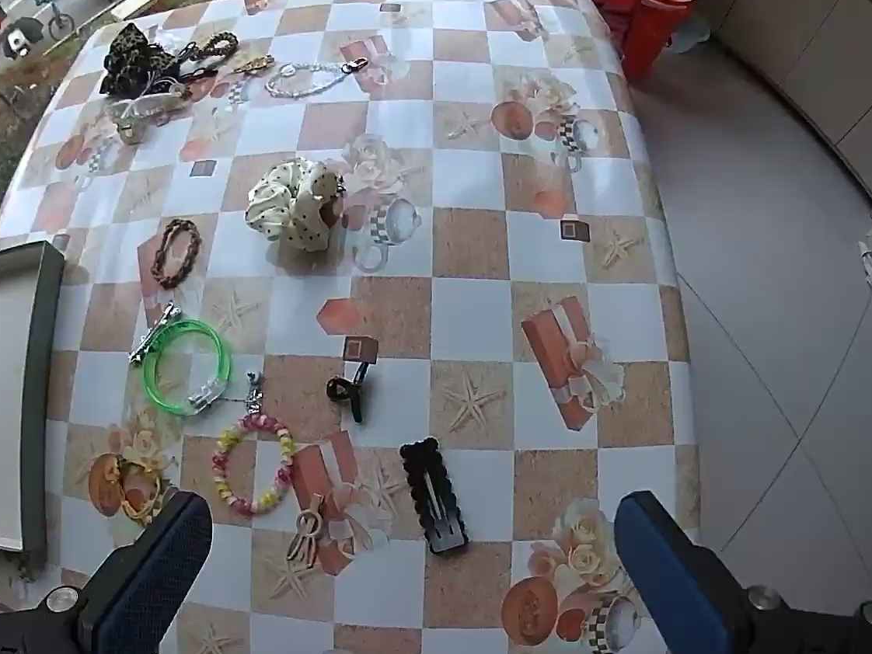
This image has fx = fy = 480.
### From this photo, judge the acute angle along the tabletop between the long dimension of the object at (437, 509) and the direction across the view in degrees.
71

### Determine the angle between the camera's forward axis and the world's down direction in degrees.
19

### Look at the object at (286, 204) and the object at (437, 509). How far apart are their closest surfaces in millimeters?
165

